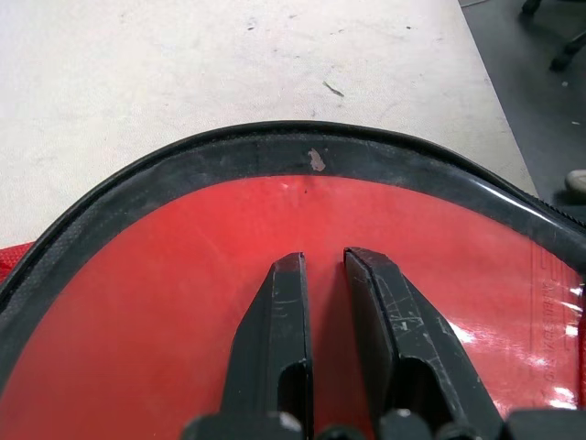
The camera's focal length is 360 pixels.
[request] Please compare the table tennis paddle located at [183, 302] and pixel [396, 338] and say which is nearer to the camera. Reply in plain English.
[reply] When the table tennis paddle located at [183, 302] and pixel [396, 338] are compared by distance to the camera, the closer is pixel [396, 338].
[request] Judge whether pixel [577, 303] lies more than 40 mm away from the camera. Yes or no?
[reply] Yes.
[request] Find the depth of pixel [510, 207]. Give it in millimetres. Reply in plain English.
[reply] Pixel [510, 207] lies at roughly 115 mm from the camera.
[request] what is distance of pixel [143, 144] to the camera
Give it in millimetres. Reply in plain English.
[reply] Pixel [143, 144] has a depth from the camera of 151 mm.
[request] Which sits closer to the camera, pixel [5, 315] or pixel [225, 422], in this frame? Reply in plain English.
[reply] Between pixel [5, 315] and pixel [225, 422], the lens is nearest to pixel [225, 422].
